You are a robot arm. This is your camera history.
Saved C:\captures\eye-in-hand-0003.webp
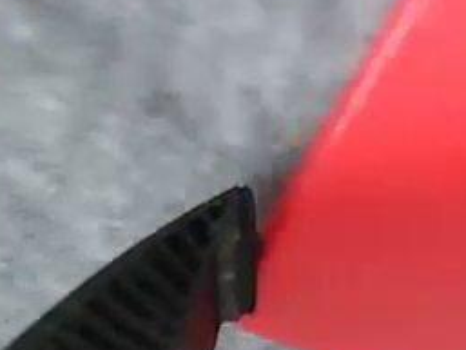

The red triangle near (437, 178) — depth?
11.2 cm.
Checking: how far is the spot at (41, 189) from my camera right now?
12.9 cm.
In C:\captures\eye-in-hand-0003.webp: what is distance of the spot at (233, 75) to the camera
11.8 cm.
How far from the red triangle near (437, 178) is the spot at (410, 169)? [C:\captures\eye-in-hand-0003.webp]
0.4 cm.
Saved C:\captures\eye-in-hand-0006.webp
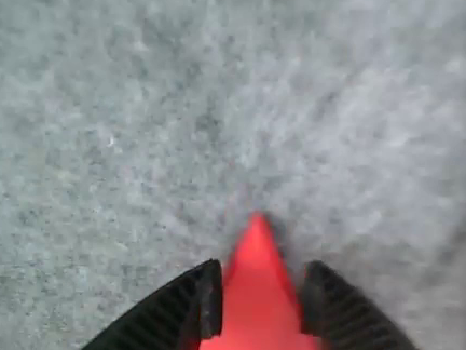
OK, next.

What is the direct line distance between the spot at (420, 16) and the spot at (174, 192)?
6.8 cm.
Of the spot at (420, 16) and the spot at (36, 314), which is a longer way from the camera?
The spot at (36, 314).
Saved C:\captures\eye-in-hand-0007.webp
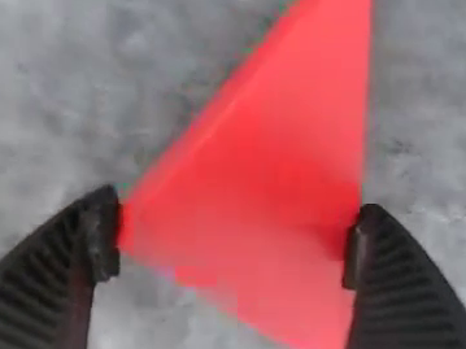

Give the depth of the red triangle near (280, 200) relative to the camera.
11.9 cm.
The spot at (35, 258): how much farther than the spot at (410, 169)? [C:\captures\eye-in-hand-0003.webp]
2.4 cm.
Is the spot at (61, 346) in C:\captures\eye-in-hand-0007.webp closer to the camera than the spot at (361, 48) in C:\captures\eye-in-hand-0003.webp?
Yes.
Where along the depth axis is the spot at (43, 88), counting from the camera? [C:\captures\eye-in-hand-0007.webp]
11.3 cm.
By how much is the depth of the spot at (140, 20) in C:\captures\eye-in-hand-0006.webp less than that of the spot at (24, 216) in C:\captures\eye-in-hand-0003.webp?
2.8 cm.
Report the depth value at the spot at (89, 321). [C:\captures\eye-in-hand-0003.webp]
9.9 cm.
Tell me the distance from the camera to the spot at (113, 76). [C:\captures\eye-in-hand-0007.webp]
11.3 cm.
